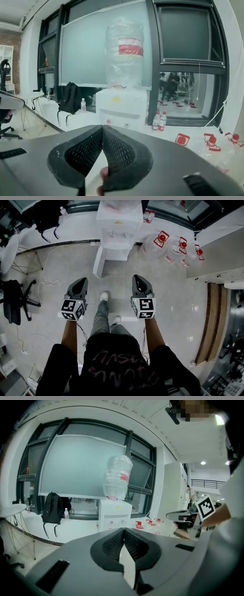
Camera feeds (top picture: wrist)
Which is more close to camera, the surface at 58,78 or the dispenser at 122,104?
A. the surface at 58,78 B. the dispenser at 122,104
B
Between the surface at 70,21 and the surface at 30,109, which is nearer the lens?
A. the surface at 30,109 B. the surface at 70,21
B
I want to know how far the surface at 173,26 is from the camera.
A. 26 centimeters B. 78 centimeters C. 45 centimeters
B
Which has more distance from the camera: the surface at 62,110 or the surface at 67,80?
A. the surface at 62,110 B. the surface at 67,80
B
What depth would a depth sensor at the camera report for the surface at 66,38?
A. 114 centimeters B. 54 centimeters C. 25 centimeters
A
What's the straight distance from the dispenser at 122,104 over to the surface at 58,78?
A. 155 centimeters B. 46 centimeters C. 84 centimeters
A
